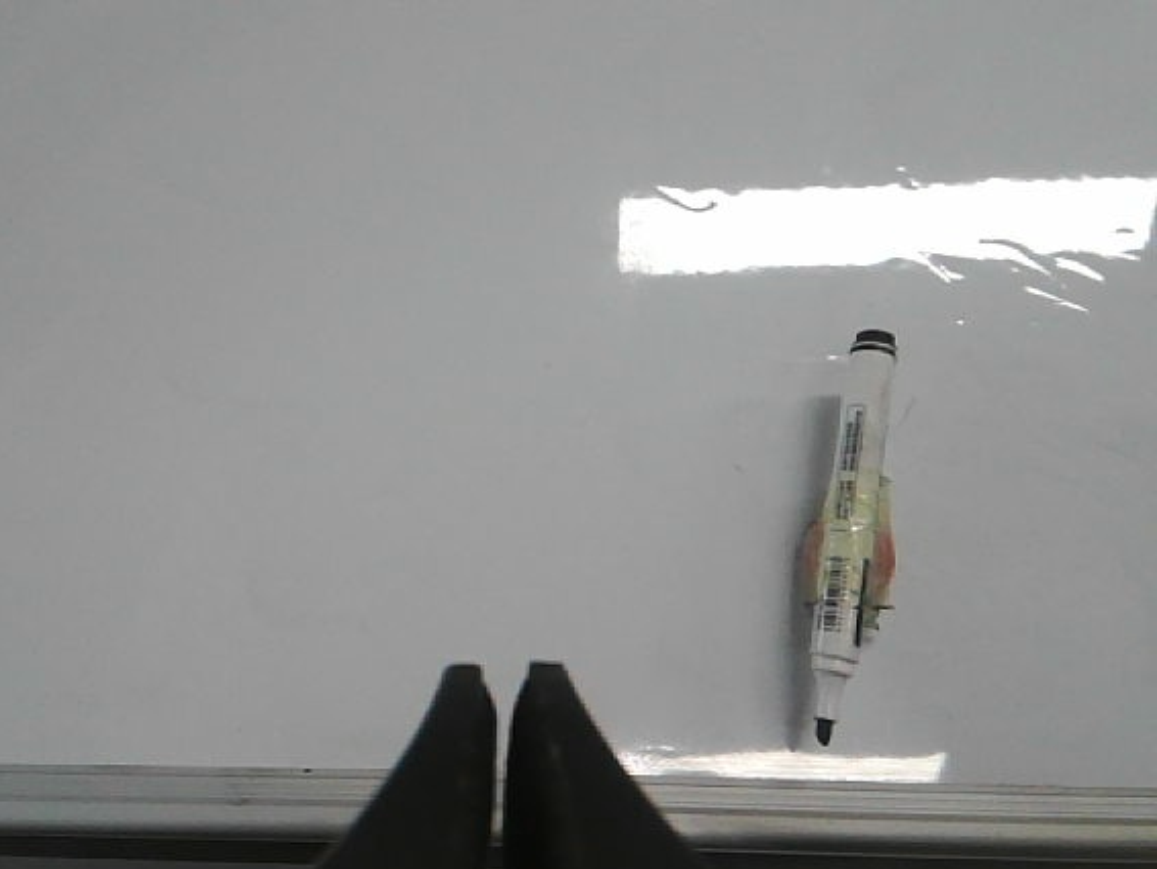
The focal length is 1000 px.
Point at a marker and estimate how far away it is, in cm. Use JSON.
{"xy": [851, 540], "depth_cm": 31.9}
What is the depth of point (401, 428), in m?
0.360
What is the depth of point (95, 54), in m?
0.417
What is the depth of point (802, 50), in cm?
41.2
